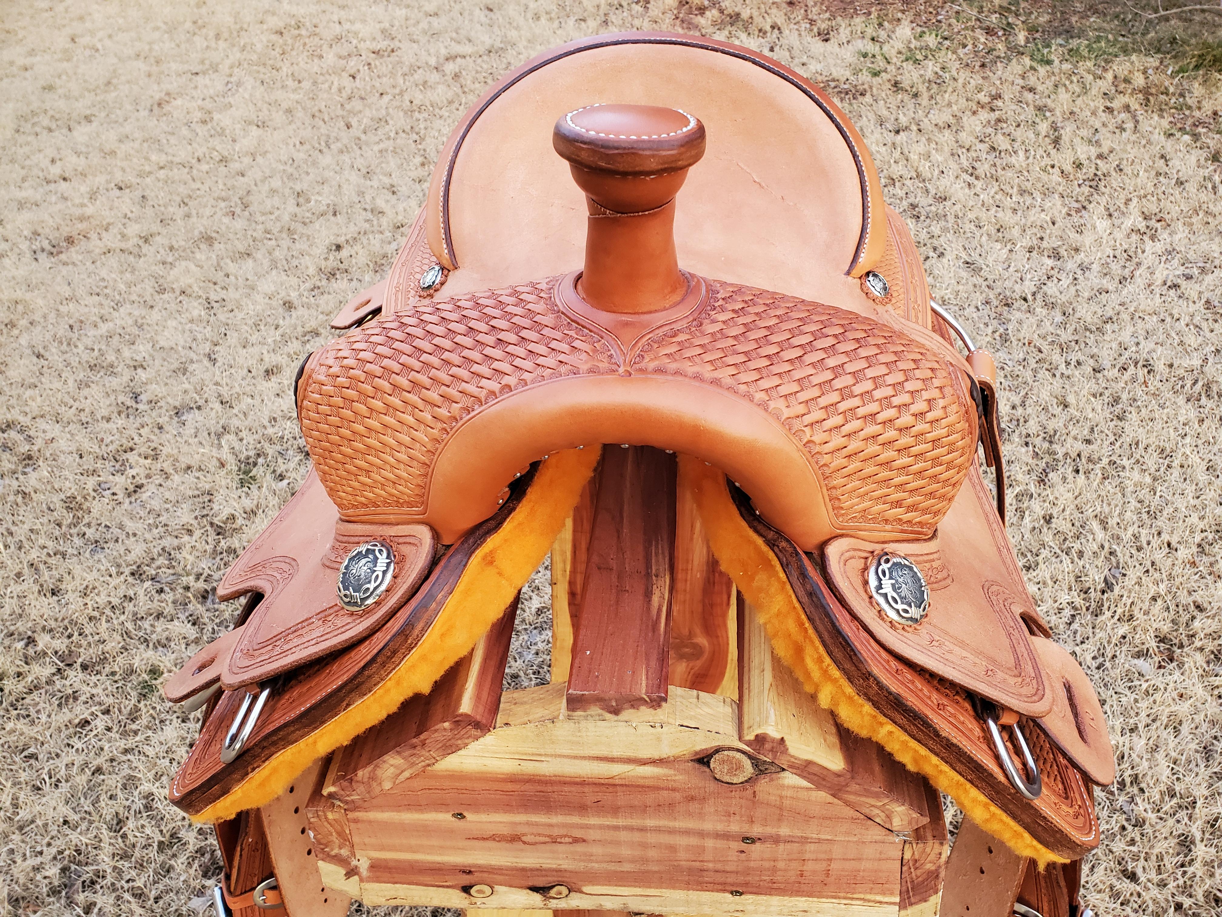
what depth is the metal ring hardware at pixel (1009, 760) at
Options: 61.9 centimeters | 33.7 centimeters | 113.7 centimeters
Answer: 61.9 centimeters
